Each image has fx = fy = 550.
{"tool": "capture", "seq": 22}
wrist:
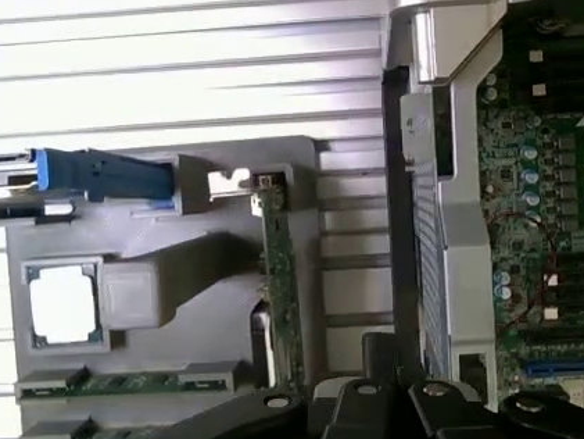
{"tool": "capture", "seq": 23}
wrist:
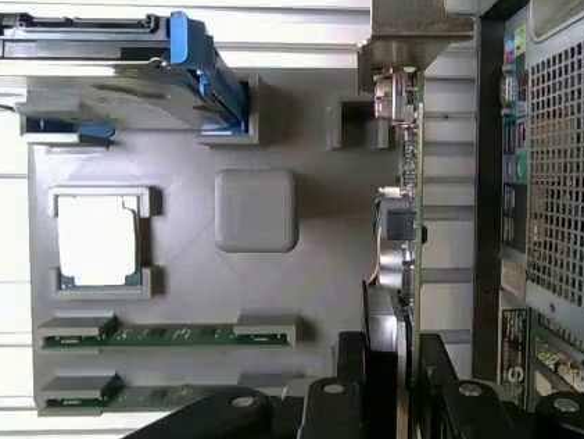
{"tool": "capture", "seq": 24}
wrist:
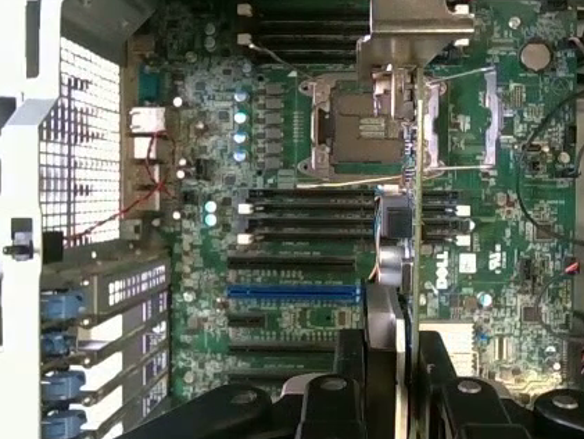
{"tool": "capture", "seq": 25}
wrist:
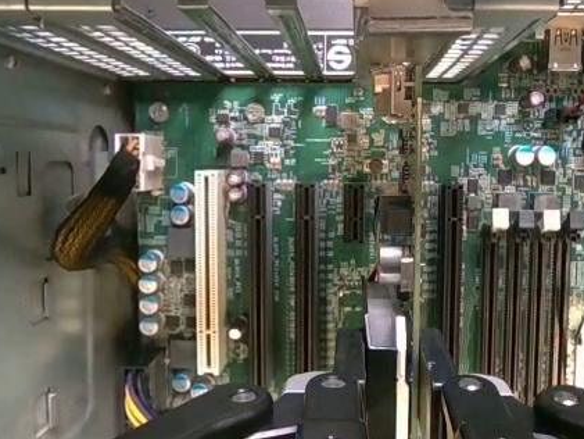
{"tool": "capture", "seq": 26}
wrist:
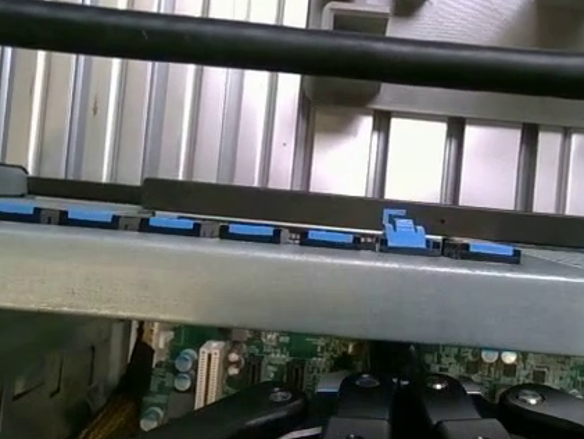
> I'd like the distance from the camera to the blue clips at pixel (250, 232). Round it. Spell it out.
fourteen centimetres
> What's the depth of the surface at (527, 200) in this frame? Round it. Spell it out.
twenty-eight centimetres
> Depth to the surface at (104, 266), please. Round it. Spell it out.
twelve centimetres
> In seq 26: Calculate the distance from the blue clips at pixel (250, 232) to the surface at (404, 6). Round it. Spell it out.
nineteen centimetres
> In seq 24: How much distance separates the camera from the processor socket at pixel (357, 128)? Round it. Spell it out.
thirty-eight centimetres
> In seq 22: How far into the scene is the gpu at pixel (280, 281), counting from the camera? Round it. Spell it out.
thirty-one centimetres
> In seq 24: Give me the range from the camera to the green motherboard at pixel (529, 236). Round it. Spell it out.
thirty-seven centimetres
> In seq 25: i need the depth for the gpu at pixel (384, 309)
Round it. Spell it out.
fifteen centimetres
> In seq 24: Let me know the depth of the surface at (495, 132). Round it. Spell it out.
thirty-one centimetres
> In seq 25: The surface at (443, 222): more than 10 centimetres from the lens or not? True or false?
true
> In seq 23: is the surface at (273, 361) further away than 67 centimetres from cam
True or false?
false
